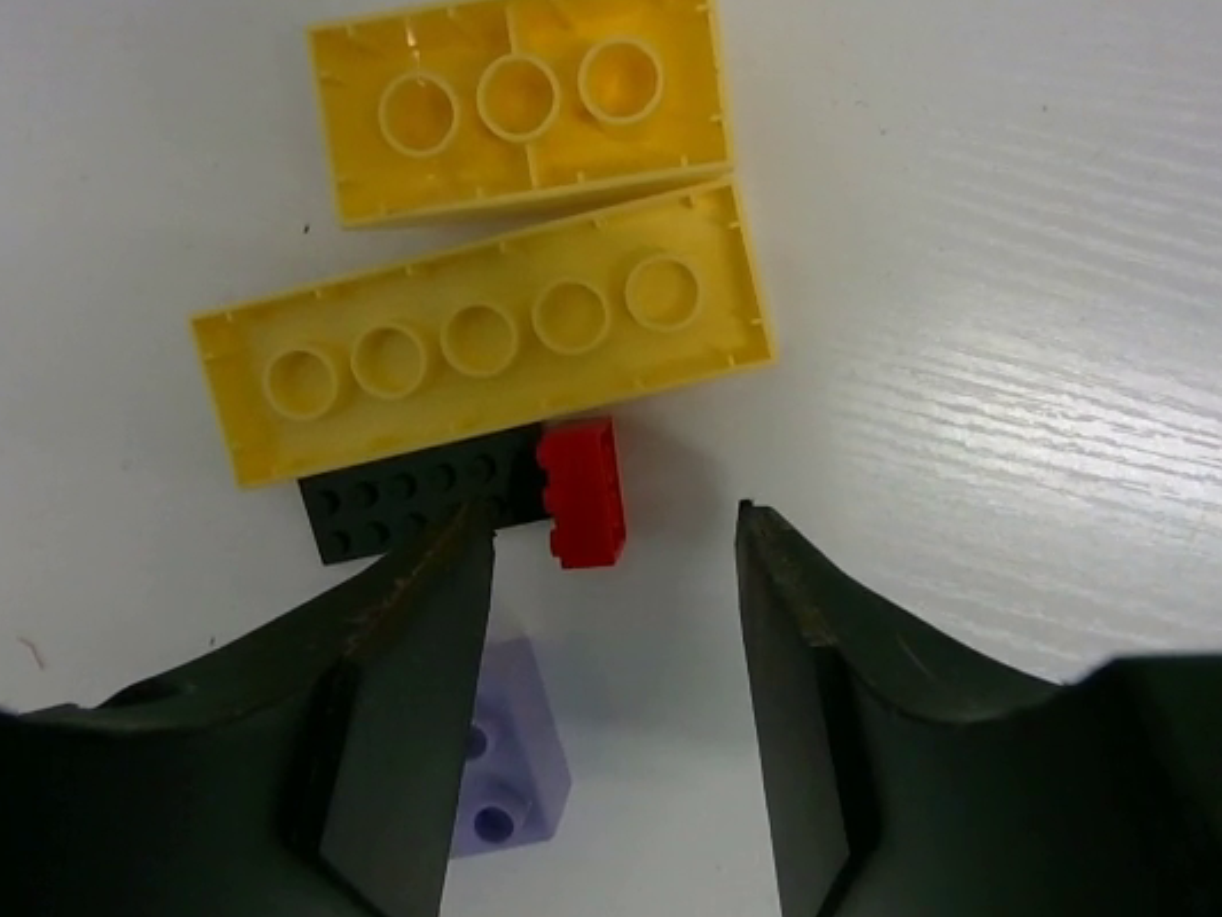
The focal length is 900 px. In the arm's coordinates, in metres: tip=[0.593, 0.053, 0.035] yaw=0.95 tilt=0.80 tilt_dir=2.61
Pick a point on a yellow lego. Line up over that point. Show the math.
Yellow lego: pixel (567, 90)
Where the gripper would land: (614, 517)
Error right in the picture ≈ -0.005 m
Error up in the picture ≈ 0.069 m
Picture right, in the arm's axes = (cos(yaw), sin(yaw)) = (cos(0.95), sin(0.95)) = (0.582, 0.813)
Picture up, in the arm's axes = (-sin(yaw), cos(yaw)) = (-0.813, 0.582)
Move = error right × picture right + error up × picture up = -0.005 × (0.582, 0.813) + 0.069 × (-0.813, 0.582) = (-0.059, 0.036) m
Goal = tip + move = (0.593, 0.053) + (-0.059, 0.036) = (0.534, 0.089) m
Length of the move = √((-0.059)² + 0.036²) = 0.069 m
Lined up to begin with (within 0.02 m)? 0.069 ≥ 0.02, so no
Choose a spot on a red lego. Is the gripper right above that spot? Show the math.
Red lego: pixel (578, 450)
Where the gripper would land: (614, 517)
Error right in the picture ≈ -0.006 m
Error up in the picture ≈ 0.012 m
Picture right, in the arm's axes = (cos(yaw), sin(yaw)) = (cos(0.95), sin(0.95)) = (0.582, 0.813)
Picture up, in the arm's axes = (-sin(yaw), cos(yaw)) = (-0.813, 0.582)
Move = error right × picture right + error up × picture up = -0.006 × (0.582, 0.813) + 0.012 × (-0.813, 0.582) = (-0.013, 0.002) m
Goal = tip + move = (0.593, 0.053) + (-0.013, 0.002) = (0.580, 0.055) m
Length of the move = √((-0.013)² + 0.002²) = 0.013 m
Lined up (within 0.02 m)? 0.013 < 0.02, so yes
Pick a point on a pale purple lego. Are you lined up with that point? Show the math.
Pale purple lego: pixel (517, 778)
Where the gripper would land: (614, 517)
Error right in the picture ≈ -0.017 m
Error up in the picture ≈ -0.045 m
Picture right, in the arm's axes = (cos(yaw), sin(yaw)) = (cos(0.95), sin(0.95)) = (0.582, 0.813)
Picture up, in the arm's axes = (-sin(yaw), cos(yaw)) = (-0.813, 0.582)
Move = error right × picture right + error up × picture up = -0.017 × (0.582, 0.813) + (-0.045) × (-0.813, 0.582) = (0.027, -0.040) m
Goal = tip + move = (0.593, 0.053) + (0.027, -0.040) = (0.620, 0.013) m
Length of the move = √(0.027² + (-0.040)²) = 0.048 m
Lined up (within 0.02 m)? 0.048 ≥ 0.02, so no
